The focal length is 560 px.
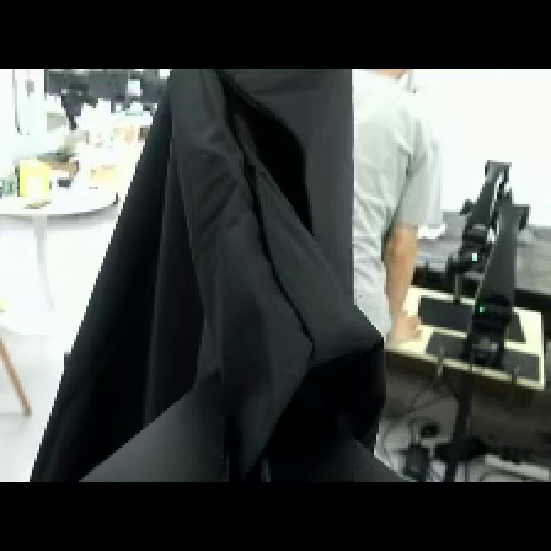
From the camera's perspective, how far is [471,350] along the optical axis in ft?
4.830

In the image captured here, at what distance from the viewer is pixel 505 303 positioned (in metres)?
1.417
